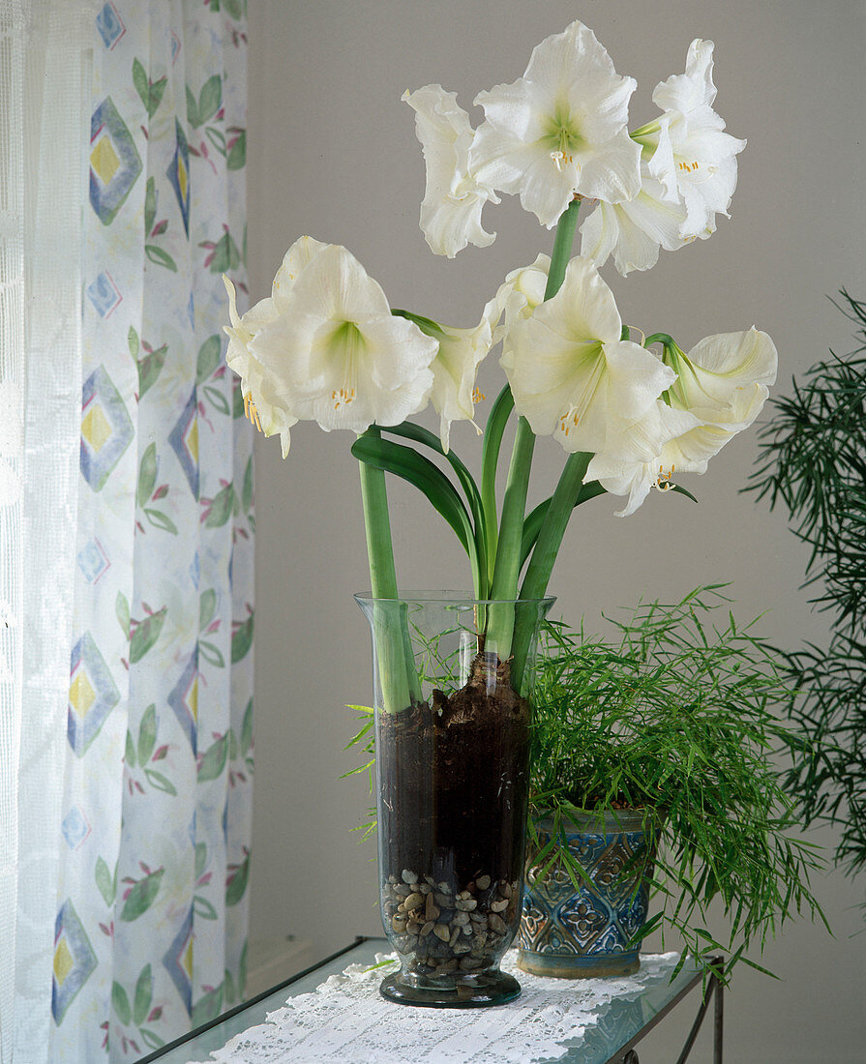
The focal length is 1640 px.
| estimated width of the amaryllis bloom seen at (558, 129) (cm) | 15 |
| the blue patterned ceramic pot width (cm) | 12 |
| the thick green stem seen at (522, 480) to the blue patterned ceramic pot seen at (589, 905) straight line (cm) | 39 |
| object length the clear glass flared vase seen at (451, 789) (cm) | 35 |
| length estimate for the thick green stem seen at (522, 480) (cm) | 43 |
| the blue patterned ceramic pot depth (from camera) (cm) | 149 |
